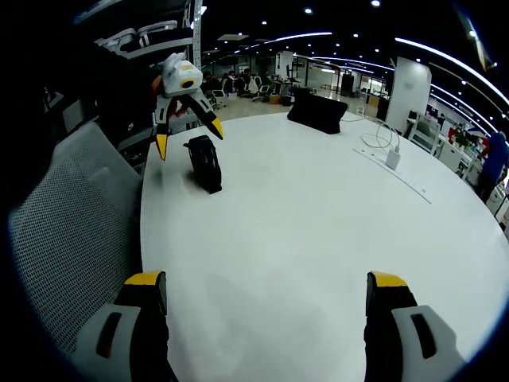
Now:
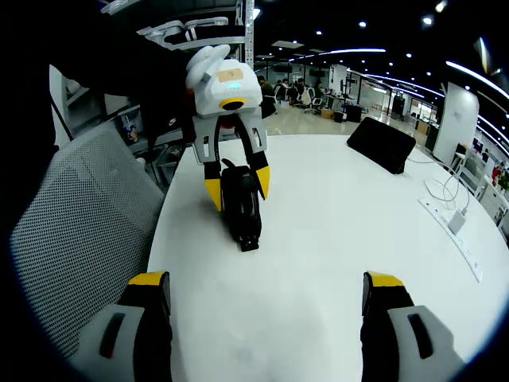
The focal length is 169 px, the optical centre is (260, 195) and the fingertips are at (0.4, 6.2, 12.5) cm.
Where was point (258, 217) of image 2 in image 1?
[218, 167]
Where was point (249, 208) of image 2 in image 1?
[211, 159]
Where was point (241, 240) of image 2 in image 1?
[208, 187]
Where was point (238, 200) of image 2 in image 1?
[203, 155]
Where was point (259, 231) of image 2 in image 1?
[220, 177]
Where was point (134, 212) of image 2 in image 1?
[119, 197]
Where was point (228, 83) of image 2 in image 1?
[185, 70]
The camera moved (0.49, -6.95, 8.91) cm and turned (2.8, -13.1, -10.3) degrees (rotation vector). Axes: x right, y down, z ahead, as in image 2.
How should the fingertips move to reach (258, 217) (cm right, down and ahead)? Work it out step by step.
In image 1: (218, 167)
Lens distortion: small
With the camera's turn undone = (218, 167) rotated by (-2.8, 13.1, 10.3) degrees = (262, 173)
Shift in y = 173 − 217 = -44 px
Pixels from centre = 173 − 195 = -22 px
Depth = (focal length × move down − pixels from centre × move ahead) ÷ shift = (169 × (-6.95) − (-22) × 8.91) ÷ (-44) = (-1174.55 − (-196.02)) ÷ (-44) = -978.53 ÷ (-44) = 22.2 cm
Right of the camera = (x − centre x) × depth ÷ focal length = (258 − 260) × 22.2 ÷ 169 = -0.3 cm
Down from the camera = (y − centre y) × depth ÷ focal length = (217 − 195) × 22.2 ÷ 169 = 2.9 cm
Offset = (right, down, depth) − fingertips = (-0.3, 2.9, 22.2) − (0.4, 6.2, 12.5) = (-0.7, -3.3, 9.7) cm
Between the fingers? no
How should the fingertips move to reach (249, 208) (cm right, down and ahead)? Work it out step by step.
In image 1: (211, 159)
Lens distortion: small
With the camera's turn undone = (211, 159) rotated by (-2.8, 13.1, 10.3) degrees = (257, 164)
Shift in y = 164 − 208 = -44 px
Pixels from centre = 164 − 195 = -31 px
Depth = (focal length × move down − pixels from centre × move ahead) ÷ shift = (169 × (-6.95) − (-31) × 8.91) ÷ (-44) = (-1174.55 − (-276.21)) ÷ (-44) = -898.34 ÷ (-44) = 20.4 cm
Right of the camera = (x − centre x) × depth ÷ focal length = (249 − 260) × 20.4 ÷ 169 = -1.3 cm
Down from the camera = (y − centre y) × depth ÷ focal length = (208 − 195) × 20.4 ÷ 169 = 1.6 cm
Offset = (right, down, depth) − fingertips = (-1.3, 1.6, 20.4) − (0.4, 6.2, 12.5) = (-1.7, -4.6, 7.9) cm
Between the fingers? no
